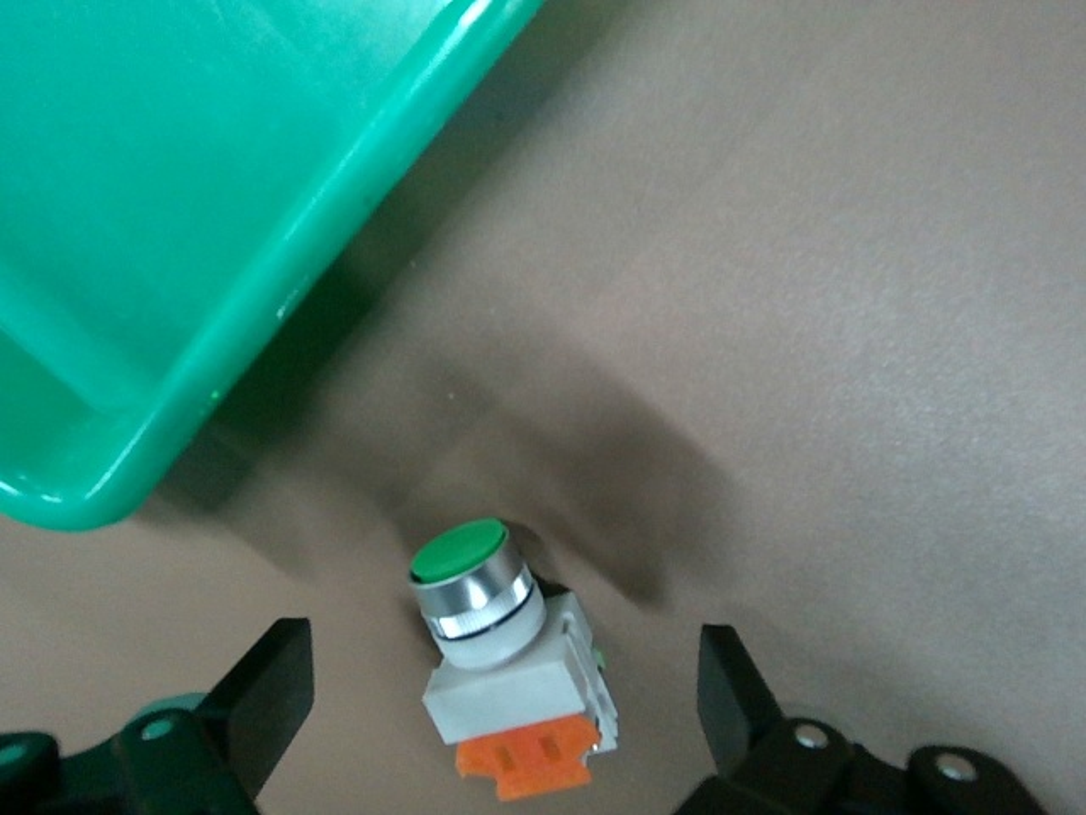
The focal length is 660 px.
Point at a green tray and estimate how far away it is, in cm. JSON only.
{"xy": [197, 148], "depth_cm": 14.8}
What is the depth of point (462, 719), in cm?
15.3
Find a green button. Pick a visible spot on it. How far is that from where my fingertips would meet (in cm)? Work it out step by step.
Where the fingertips would meet: at (507, 663), depth ≈ 16.4 cm
Green button: at (459, 550), depth ≈ 15.4 cm
Forward = object depth − fingertip depth = 15.4 − 16.4 = -1.0 cm
Right of the fingertips ≈ -1.1 cm
Down from the fingertips ≈ -3.0 cm
Straight-line distance = √(forward² + right² + down²) = √((-1.0)² + (-1.1)² + (-3.0)²) = 3.3 cm
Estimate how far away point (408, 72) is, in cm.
11.6
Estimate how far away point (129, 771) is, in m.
0.09
